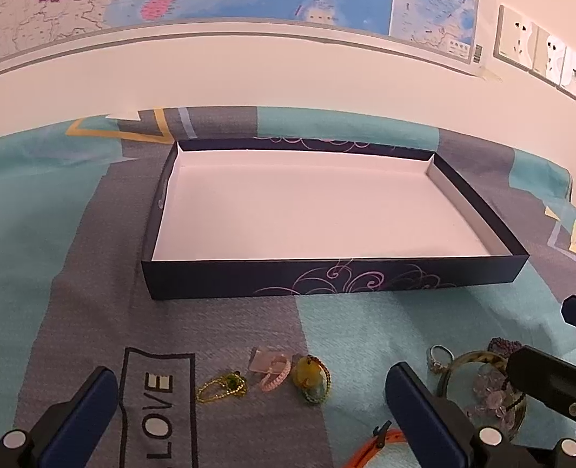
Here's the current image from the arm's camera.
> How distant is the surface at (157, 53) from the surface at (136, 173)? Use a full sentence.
The actual distance between the surface at (136, 173) and the surface at (157, 53) is close to 0.155 m.
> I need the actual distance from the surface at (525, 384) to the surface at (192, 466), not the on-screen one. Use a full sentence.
Going straight from the surface at (525, 384) to the surface at (192, 466) covers 0.149 m.
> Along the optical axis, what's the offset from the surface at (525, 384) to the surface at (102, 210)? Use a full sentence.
From the viewpoint, the surface at (102, 210) is farther than the surface at (525, 384) by approximately 0.161 m.
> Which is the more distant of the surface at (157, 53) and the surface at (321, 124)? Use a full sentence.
From the camera's viewpoint, the farther of the surface at (157, 53) and the surface at (321, 124) is the surface at (321, 124).
